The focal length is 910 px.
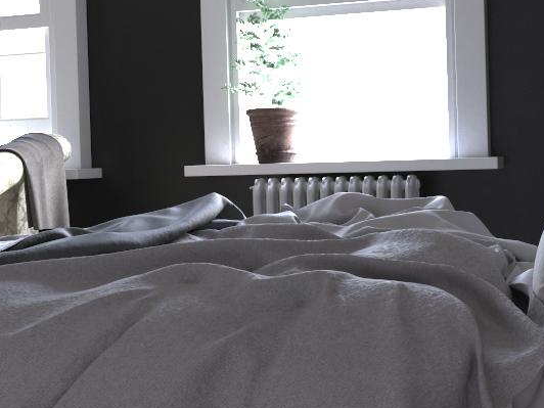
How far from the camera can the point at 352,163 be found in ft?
17.9

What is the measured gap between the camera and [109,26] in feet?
20.8

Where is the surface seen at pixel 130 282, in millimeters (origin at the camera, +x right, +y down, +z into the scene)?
(-291, 162, 1914)

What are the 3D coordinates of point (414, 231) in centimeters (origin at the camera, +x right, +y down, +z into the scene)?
(34, 7, 216)

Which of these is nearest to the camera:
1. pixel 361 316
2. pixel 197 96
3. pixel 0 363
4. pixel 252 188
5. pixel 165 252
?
pixel 361 316

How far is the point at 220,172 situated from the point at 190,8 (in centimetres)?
118

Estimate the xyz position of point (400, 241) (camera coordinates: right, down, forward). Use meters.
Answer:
(0.31, 0.09, 2.15)

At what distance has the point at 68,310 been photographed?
180 cm

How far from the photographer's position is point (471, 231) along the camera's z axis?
2.59 meters

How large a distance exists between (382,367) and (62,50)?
5.27m

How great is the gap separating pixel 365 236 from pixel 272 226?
0.34 meters

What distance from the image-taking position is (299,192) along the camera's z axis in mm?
5497

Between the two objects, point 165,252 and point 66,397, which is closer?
point 66,397

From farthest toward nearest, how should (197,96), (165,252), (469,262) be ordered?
(197,96) > (165,252) > (469,262)

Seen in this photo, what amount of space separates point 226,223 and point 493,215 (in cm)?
278

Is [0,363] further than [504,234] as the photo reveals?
No

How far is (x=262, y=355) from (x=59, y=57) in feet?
16.7

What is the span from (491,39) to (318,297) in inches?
161

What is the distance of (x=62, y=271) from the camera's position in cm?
210

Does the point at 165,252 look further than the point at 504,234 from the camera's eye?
No

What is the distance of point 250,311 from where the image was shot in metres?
1.72

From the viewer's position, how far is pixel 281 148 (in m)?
5.63

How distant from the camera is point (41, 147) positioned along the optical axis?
522 centimetres
